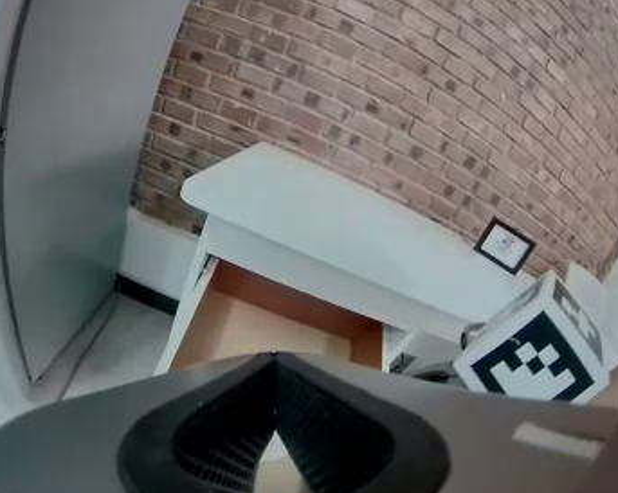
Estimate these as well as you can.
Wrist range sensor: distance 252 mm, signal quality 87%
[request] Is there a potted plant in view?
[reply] No, there isn't one.
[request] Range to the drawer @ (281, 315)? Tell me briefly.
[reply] Maybe 19.0 in.
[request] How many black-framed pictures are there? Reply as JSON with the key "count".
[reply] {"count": 1}
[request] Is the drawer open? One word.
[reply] Yes
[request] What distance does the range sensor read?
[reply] The range sensor reads 252 mm.
